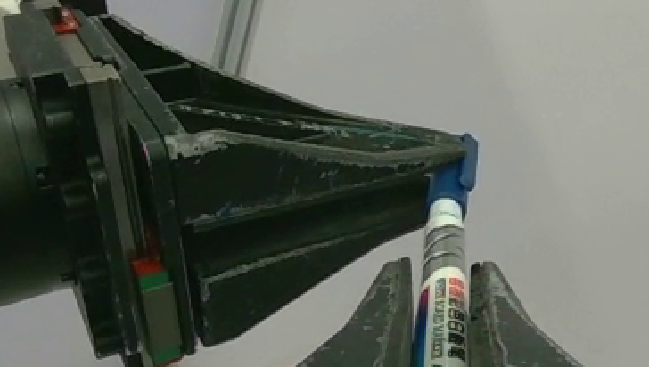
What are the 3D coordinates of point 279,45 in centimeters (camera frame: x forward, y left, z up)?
(91.1, 4.8, 15.9)

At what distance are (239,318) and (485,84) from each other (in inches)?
24.81

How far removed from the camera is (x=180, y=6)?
0.853 meters

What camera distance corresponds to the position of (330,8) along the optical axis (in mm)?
875

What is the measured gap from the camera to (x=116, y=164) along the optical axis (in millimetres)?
177

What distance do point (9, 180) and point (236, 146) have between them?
5.2 cm

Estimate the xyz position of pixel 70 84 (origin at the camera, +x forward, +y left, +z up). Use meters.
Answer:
(0.170, 0.051, 0.021)

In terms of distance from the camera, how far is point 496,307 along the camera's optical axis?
112mm

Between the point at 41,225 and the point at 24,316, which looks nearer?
the point at 41,225

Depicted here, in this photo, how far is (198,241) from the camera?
188mm

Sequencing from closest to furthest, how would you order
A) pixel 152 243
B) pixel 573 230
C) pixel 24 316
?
pixel 152 243, pixel 573 230, pixel 24 316

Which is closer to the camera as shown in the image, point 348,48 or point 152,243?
point 152,243

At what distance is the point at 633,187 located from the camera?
71.1 centimetres

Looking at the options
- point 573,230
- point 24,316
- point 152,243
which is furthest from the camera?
point 24,316

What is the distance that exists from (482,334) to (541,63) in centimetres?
69.3

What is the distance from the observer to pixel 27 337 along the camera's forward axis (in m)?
0.840

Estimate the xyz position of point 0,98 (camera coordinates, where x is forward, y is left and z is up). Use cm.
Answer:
(19.8, 7.5, 2.0)

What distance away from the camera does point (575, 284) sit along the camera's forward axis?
74.4 centimetres

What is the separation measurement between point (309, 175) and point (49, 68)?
0.065 metres

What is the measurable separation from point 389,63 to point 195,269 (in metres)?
0.676

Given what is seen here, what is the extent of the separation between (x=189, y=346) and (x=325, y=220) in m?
0.046

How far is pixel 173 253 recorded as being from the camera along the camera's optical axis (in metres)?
0.185

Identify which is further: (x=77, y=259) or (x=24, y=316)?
(x=24, y=316)
